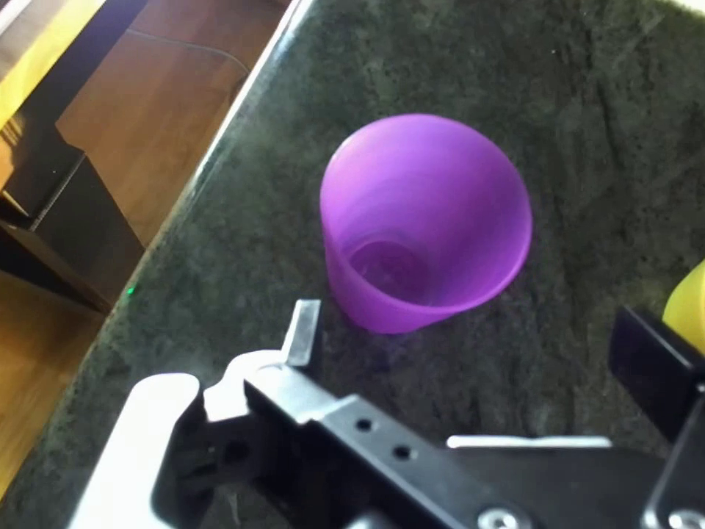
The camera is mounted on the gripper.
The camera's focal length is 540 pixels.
sensor-to-pixel x=100, y=163 distance (centimetres): 123
proximity winner pixel x=551, y=361 vs pixel x=515, y=140: pixel x=551, y=361
direct distance pixel x=515, y=140–pixel x=112, y=150 (centimetres): 115
camera distance difference pixel x=154, y=68 vs pixel x=17, y=326 (centimetres): 19
dist pixel x=551, y=361 to pixel x=593, y=140 (centimetres): 14
pixel x=112, y=150 range from camera (centimetres): 124
line length pixel x=100, y=163 to pixel x=154, y=68 (centimetres): 28
depth reading for pixel x=593, y=140 (centimetres): 31
